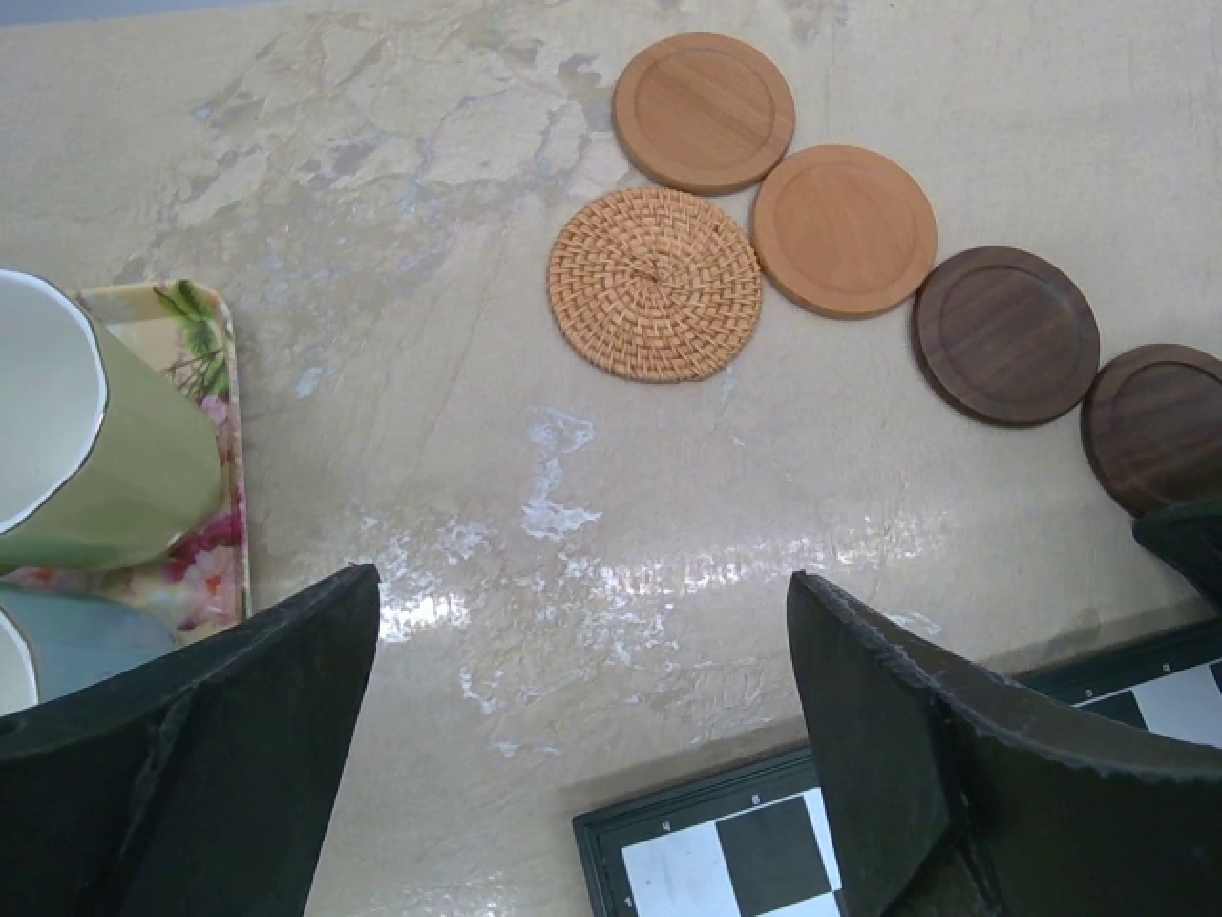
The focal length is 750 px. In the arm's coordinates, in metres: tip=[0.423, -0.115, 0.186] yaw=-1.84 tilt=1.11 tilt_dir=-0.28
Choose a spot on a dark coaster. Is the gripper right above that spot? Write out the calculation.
Dark coaster: at (1003, 325)
Spot straight below the gripper: (587, 630)
Gap right in the image ≈ 0.194 m
Gap up in the image ≈ 0.140 m
Image right, in the arm's axes = (cos(yaw), sin(yaw)) = (cos(-1.84), sin(-1.84)) = (-0.266, -0.964)
Image up, in the arm's axes = (-sin(yaw), cos(yaw)) = (0.964, -0.266)
Move = gap right * image right + gap up * image up = 0.194 * (-0.266, -0.964) + 0.140 * (0.964, -0.266) = (0.083, -0.224) m
New position = tip + move = (0.423, -0.115) + (0.083, -0.224) = (0.506, -0.339) m
Distance to move = sqrt(0.083^2 + (-0.224)^2) = 0.239 m
Lined up (within 0.02 m)? 0.239 >= 0.02, so no
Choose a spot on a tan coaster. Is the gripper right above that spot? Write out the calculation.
Tan coaster: at (701, 100)
Spot straight below the gripper: (587, 630)
Gap right in the image ≈ 0.054 m
Gap up in the image ≈ 0.256 m
Image right, in the arm's axes = (cos(yaw), sin(yaw)) = (cos(-1.84), sin(-1.84)) = (-0.266, -0.964)
Image up, in the arm's axes = (-sin(yaw), cos(yaw)) = (0.964, -0.266)
Move = gap right * image right + gap up * image up = 0.054 * (-0.266, -0.964) + 0.256 * (0.964, -0.266) = (0.232, -0.120) m
New position = tip + move = (0.423, -0.115) + (0.232, -0.120) = (0.655, -0.235) m
Distance to move = sqrt(0.232^2 + (-0.120)^2) = 0.261 m
Lined up (within 0.02 m)? 0.261 >= 0.02, so no
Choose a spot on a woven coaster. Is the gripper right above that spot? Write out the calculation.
Woven coaster: at (655, 287)
Spot straight below the gripper: (587, 630)
Gap right in the image ≈ 0.030 m
Gap up in the image ≈ 0.154 m
Image right, in the arm's axes = (cos(yaw), sin(yaw)) = (cos(-1.84), sin(-1.84)) = (-0.266, -0.964)
Image up, in the arm's axes = (-sin(yaw), cos(yaw)) = (0.964, -0.266)
Move = gap right * image right + gap up * image up = 0.030 * (-0.266, -0.964) + 0.154 * (0.964, -0.266) = (0.140, -0.070) m
New position = tip + move = (0.423, -0.115) + (0.140, -0.070) = (0.563, -0.185) m
Distance to move = sqrt(0.140^2 + (-0.070)^2) = 0.157 m
Lined up (within 0.02 m)? 0.157 >= 0.02, so no
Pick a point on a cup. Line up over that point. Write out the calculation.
Cup: at (107, 457)
Spot straight below the gripper: (587, 630)
Gap right in the image ≈ -0.137 m
Gap up in the image ≈ 0.042 m
Image right, in the arm's axes = (cos(yaw), sin(yaw)) = (cos(-1.84), sin(-1.84)) = (-0.266, -0.964)
Image up, in the arm's axes = (-sin(yaw), cos(yaw)) = (0.964, -0.266)
Move = gap right * image right + gap up * image up = -0.137 * (-0.266, -0.964) + 0.042 * (0.964, -0.266) = (0.077, 0.121) m
New position = tip + move = (0.423, -0.115) + (0.077, 0.121) = (0.500, 0.006) m
Distance to move = sqrt(0.077^2 + 0.121^2) = 0.143 m
Already lined up (within 0.02 m)? 0.143 >= 0.02, so no
